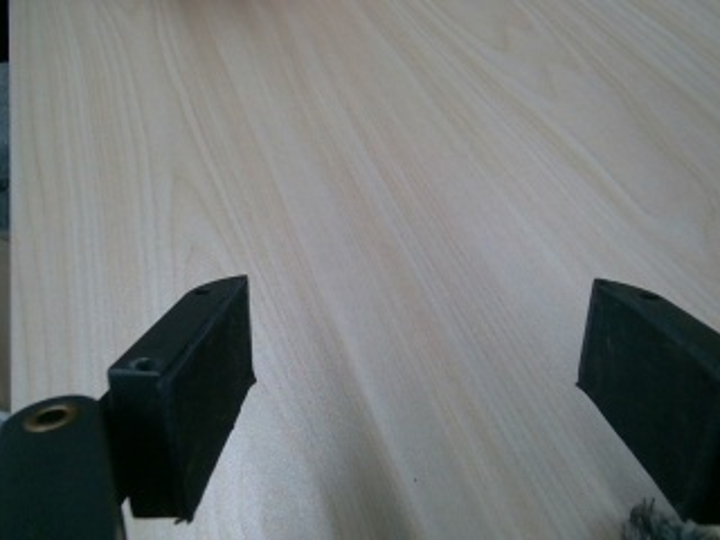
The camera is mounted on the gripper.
point 217,316 depth (from camera) (cm) = 8.4
measured depth of point 163,232 (cm) = 19.1
measured depth of point 50,59 (cm) = 26.3
viewer distance to point 408,300 (cm) = 16.8
point 43,158/point 84,59 farther from lens = point 84,59
point 37,174 depth (cm) = 21.5
real distance point 163,232 to point 217,316 (cm) = 12.2
